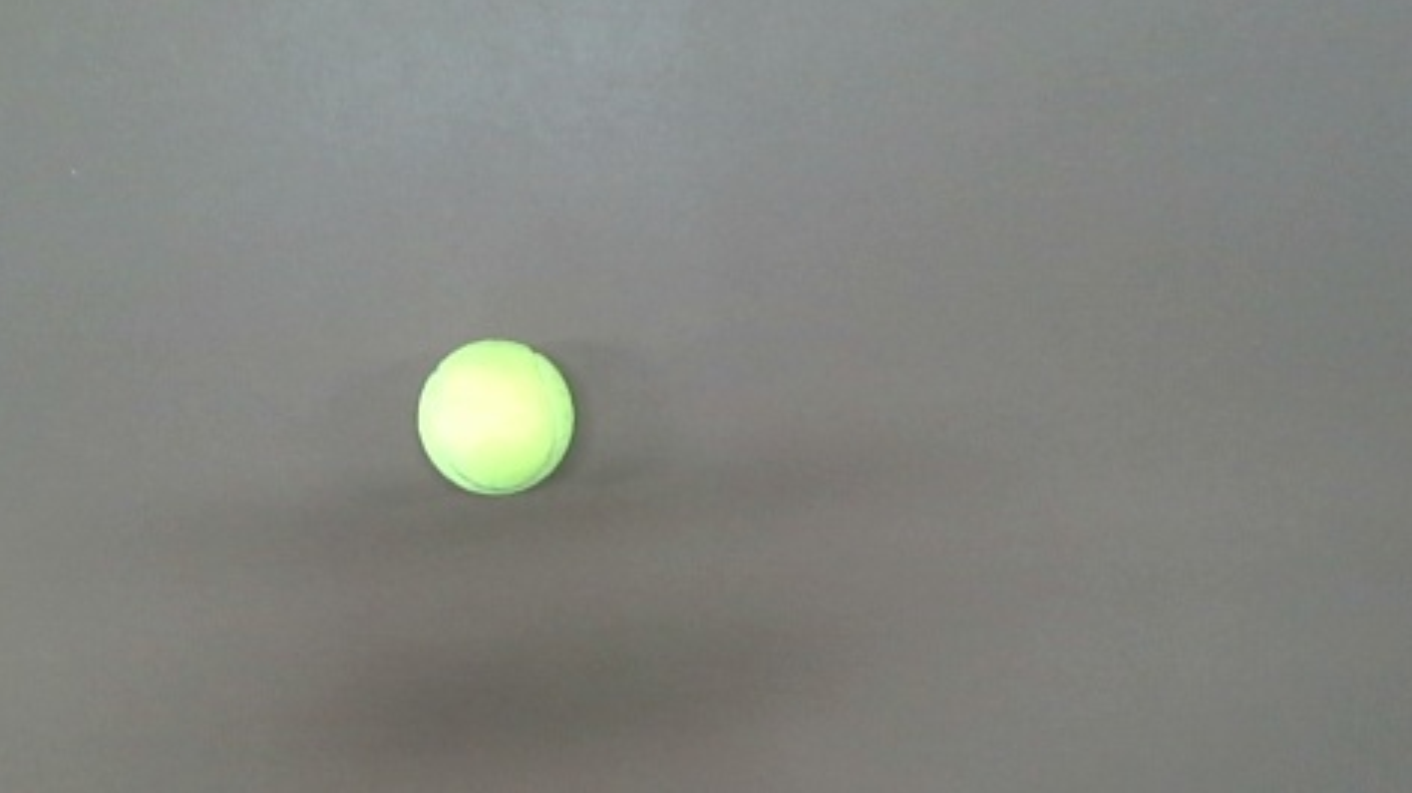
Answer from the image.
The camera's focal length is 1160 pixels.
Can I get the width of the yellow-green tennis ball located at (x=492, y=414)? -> 6.4 cm
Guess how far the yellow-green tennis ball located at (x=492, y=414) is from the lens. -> 47.4 cm
